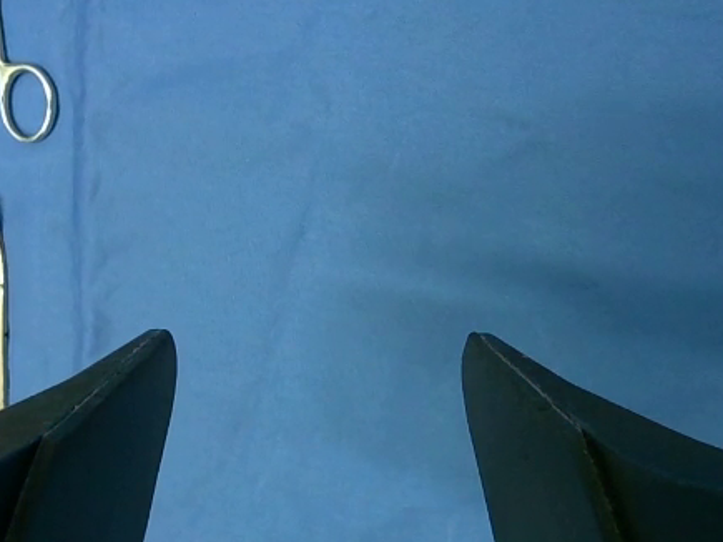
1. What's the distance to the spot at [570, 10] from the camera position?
about 19.3 centimeters
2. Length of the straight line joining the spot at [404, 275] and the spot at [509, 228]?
about 3.8 centimeters
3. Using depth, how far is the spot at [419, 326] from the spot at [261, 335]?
about 6.1 centimeters
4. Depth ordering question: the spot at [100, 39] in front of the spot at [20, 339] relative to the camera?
yes
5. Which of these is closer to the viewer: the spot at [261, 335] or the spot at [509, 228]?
the spot at [509, 228]
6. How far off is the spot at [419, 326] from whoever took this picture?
about 23.0 centimeters
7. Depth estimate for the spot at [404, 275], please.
about 22.7 centimeters
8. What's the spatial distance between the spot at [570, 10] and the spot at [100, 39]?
about 16.7 centimeters
